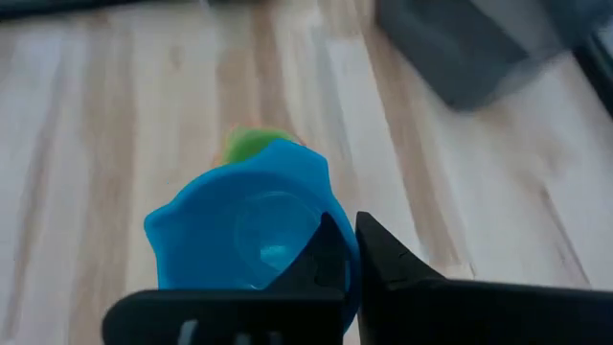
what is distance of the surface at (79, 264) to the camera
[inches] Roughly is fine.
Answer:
11 inches
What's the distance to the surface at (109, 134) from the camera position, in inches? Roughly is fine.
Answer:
13 inches
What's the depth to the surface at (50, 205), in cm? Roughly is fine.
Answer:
30 centimeters
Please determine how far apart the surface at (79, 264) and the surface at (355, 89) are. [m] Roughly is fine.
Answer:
0.32 meters
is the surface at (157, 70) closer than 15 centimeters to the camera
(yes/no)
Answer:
no
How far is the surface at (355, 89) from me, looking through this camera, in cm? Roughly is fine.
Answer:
34 centimeters
